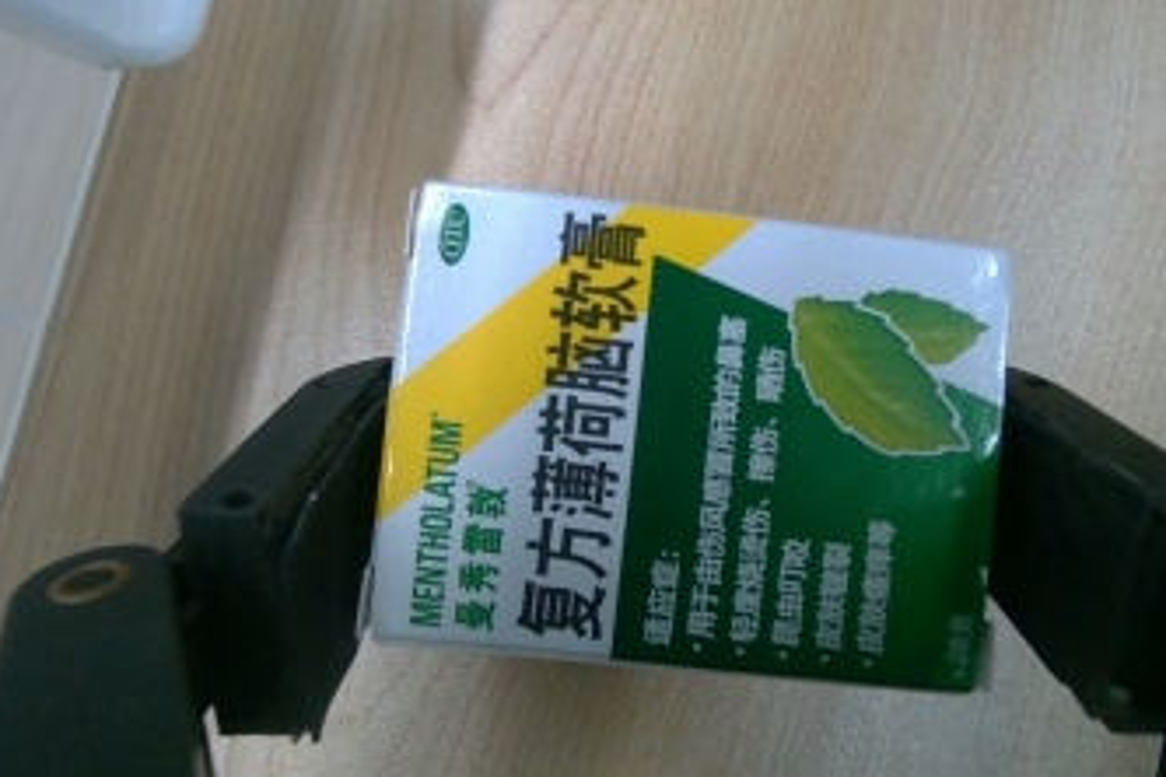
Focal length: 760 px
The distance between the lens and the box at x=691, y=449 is 7.5 centimetres.
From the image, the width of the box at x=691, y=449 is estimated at 5.6 centimetres.
